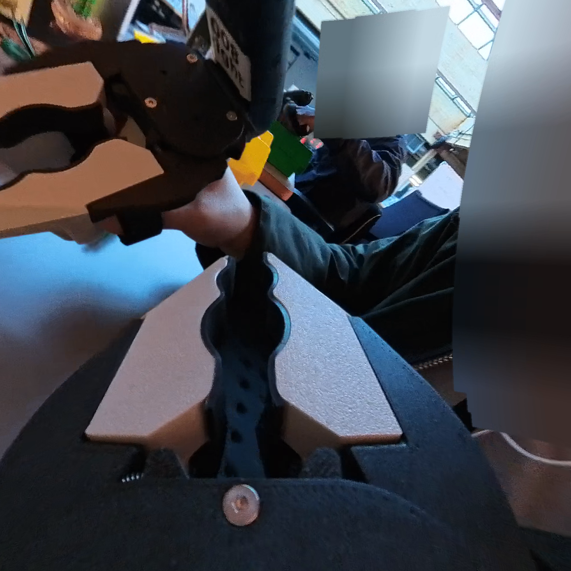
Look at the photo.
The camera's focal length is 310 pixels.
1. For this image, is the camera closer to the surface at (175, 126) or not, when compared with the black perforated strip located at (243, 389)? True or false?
True
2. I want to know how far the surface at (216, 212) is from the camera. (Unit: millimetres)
216 millimetres
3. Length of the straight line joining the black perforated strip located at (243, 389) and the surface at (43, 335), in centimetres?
13.1 centimetres
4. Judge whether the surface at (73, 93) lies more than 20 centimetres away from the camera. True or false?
False
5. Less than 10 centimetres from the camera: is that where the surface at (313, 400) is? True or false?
True
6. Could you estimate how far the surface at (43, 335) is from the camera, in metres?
0.168 metres
